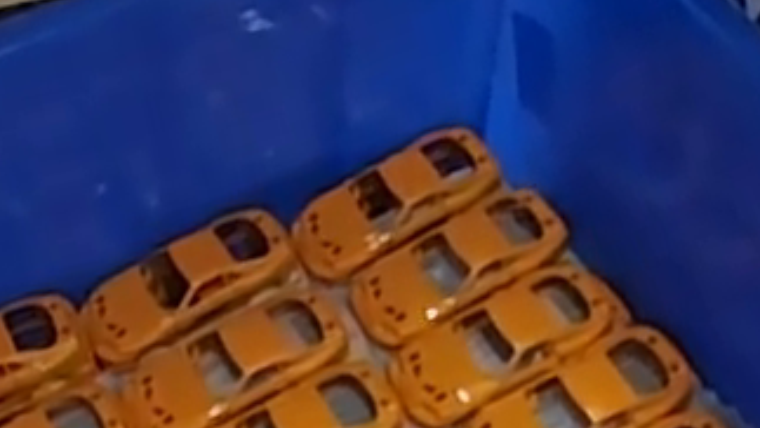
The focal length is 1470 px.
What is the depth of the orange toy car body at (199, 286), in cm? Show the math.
Opposite edges: (88, 336), (283, 227)
Actual size ≈ 13.0 cm
Size in the image = √((283 − 88)² + (336 − 227)²) = 223 px
Distance = focal length × actual size ÷ size in the image = 1470 × 13.0 ÷ 223 = 85.7 cm
